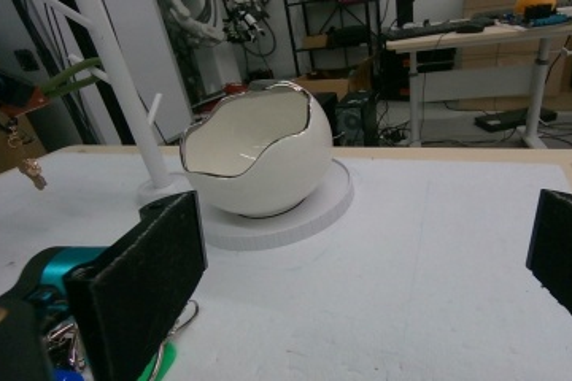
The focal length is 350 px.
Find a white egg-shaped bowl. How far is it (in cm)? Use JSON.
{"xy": [250, 146], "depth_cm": 35.9}
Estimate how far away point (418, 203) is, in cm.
32.2
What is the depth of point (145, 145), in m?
0.376
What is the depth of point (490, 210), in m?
0.299
